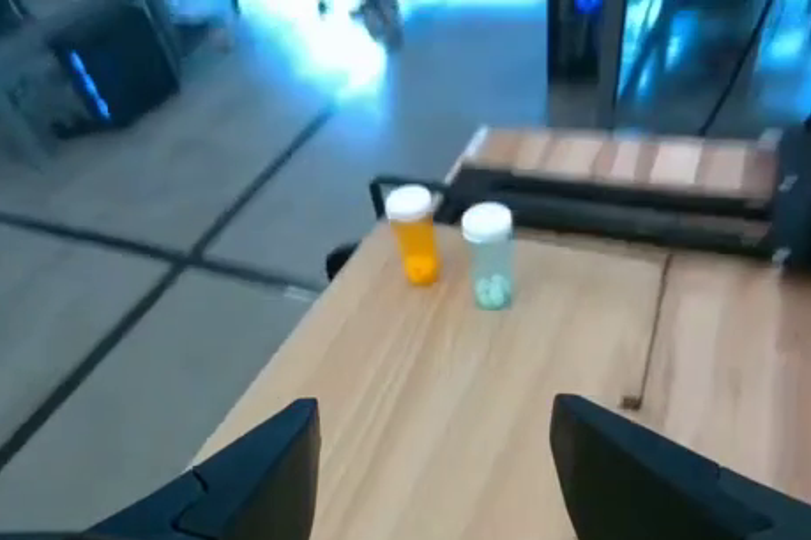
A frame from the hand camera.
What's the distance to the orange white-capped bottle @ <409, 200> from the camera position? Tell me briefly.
I'd say 33.1 centimeters.
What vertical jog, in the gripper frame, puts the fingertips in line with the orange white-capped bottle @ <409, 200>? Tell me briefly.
Go 0.9 centimeters up.
